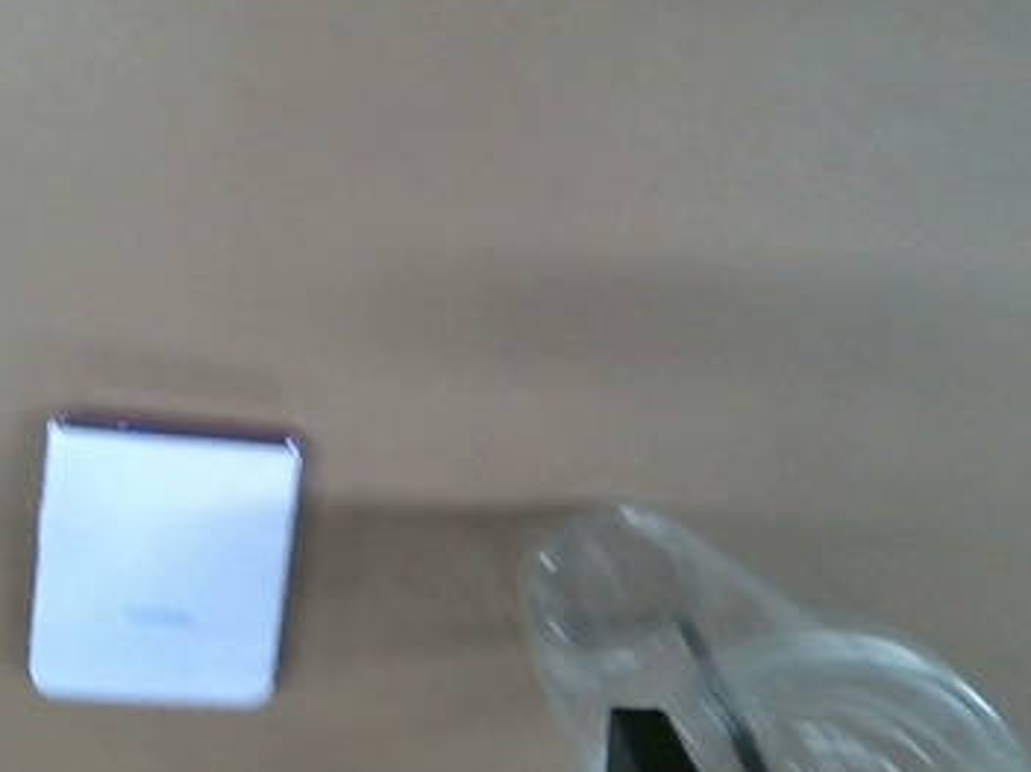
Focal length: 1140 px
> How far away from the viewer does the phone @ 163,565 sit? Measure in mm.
348 millimeters
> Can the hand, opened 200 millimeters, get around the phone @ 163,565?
Yes
